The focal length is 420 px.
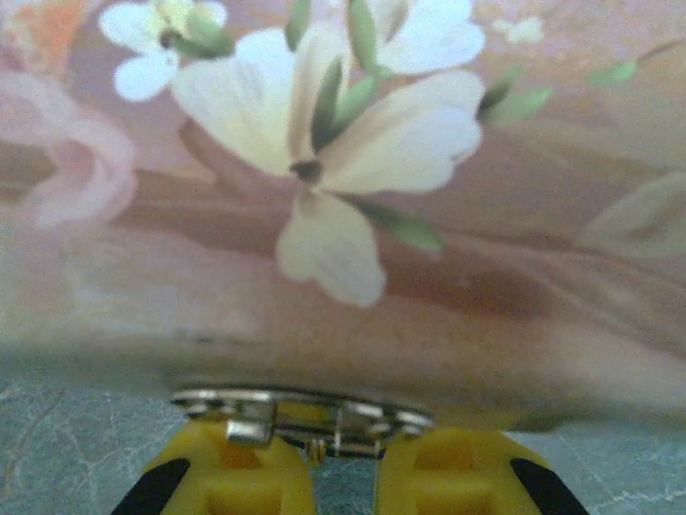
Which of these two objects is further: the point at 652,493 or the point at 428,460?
the point at 652,493

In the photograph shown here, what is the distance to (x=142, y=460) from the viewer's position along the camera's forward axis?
103 mm

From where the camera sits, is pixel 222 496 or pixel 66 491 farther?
pixel 66 491

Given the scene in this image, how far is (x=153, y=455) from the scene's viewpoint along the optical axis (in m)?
0.104

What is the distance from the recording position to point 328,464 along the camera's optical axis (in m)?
0.103

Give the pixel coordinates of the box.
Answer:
(343, 214)

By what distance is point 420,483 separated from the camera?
0.198 feet

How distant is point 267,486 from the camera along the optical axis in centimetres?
6.1

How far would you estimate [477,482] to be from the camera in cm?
6.2

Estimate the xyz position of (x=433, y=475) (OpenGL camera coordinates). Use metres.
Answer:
(0.013, -0.033, -0.062)

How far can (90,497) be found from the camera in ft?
0.331

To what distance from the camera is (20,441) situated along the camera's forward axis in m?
0.105

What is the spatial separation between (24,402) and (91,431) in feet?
0.065

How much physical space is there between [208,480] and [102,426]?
62 mm

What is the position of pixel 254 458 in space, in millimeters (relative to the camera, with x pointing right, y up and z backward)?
(-15, -33, -68)

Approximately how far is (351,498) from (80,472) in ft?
0.220
